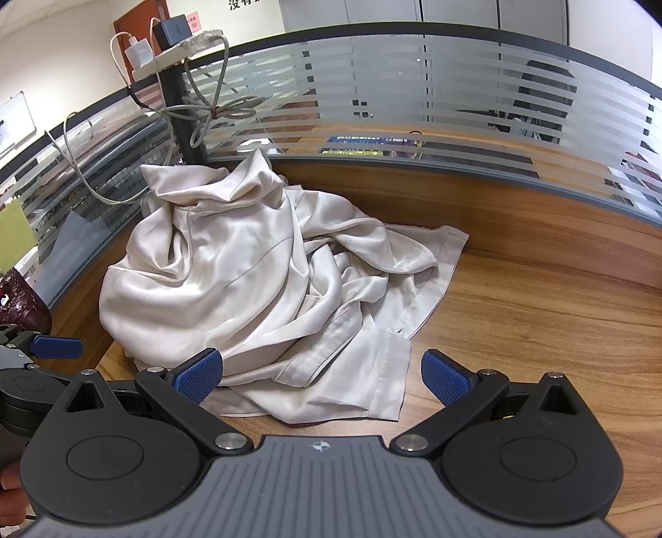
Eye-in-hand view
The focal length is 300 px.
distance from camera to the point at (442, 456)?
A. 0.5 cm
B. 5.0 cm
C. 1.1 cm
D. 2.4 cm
B. 5.0 cm
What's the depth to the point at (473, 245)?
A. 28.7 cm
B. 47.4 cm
B. 47.4 cm
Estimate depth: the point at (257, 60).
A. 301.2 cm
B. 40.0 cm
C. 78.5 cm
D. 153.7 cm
B. 40.0 cm
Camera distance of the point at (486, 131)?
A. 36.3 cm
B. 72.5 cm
A. 36.3 cm
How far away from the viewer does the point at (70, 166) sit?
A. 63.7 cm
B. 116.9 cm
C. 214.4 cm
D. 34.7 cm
D. 34.7 cm
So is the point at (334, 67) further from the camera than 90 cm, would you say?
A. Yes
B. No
B. No
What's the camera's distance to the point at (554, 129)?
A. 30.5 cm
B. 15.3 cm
A. 30.5 cm
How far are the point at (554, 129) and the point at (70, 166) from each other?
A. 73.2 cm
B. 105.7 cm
A. 73.2 cm
